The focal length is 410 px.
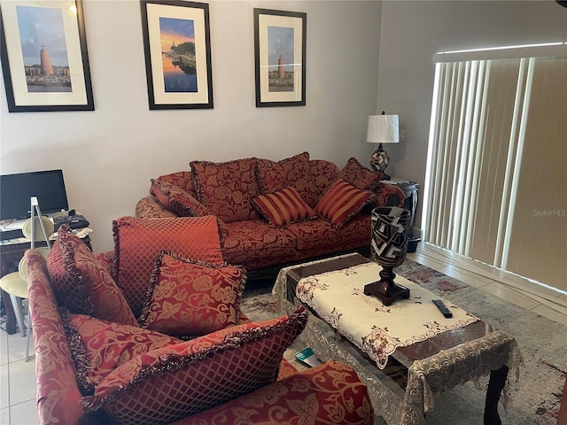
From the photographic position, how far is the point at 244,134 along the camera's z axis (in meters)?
4.04

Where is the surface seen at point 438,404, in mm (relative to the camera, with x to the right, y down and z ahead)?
(789, 979, 2098)

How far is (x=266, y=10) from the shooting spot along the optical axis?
384cm

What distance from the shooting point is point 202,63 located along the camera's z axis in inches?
145

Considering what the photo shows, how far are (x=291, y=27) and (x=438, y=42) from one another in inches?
55.1

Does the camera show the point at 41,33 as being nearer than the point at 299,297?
No

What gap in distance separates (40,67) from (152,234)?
1.95 metres

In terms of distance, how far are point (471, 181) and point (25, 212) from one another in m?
3.68

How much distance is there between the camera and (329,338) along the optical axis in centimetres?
223

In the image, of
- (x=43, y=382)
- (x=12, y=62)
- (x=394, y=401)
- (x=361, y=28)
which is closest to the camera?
(x=43, y=382)

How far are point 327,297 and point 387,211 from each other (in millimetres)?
563

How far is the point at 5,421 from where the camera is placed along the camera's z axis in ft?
6.72

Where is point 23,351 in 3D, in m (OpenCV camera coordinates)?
(-1.65, 0.88, 2.60)

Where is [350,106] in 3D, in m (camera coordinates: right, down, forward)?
(0.75, -1.18, 4.58)

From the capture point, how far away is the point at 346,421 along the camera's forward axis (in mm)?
1130

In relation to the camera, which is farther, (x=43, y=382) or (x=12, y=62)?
(x=12, y=62)

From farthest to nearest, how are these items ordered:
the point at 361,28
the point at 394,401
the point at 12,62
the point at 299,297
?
the point at 361,28, the point at 12,62, the point at 299,297, the point at 394,401

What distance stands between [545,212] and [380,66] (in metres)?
2.38

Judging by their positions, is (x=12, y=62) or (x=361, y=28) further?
(x=361, y=28)

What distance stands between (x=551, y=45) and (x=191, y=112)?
2883mm

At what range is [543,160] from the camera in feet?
10.3

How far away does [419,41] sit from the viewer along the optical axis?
13.5ft

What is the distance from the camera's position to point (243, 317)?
201cm
